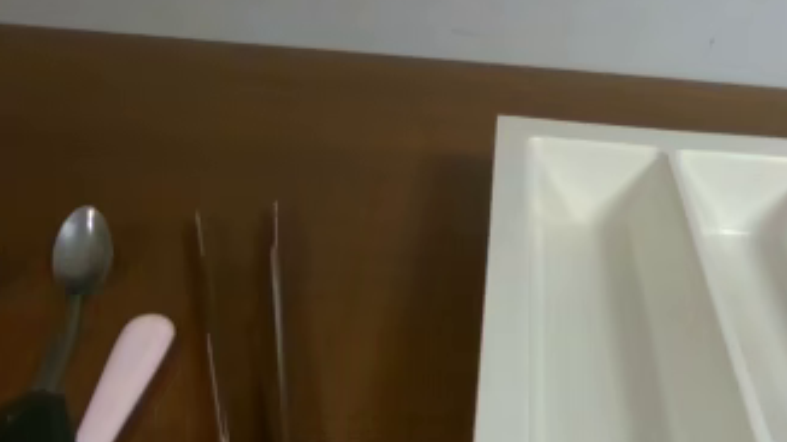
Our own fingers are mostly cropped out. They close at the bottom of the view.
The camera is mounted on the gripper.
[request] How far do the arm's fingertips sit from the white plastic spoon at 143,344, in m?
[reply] 0.277 m
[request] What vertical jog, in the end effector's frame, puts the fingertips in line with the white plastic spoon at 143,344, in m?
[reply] Down: 0.148 m
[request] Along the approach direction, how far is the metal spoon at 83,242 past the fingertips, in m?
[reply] 0.244 m
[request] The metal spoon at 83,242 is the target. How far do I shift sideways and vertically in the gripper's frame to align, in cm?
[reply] Left: 17.7 cm; down: 13.0 cm
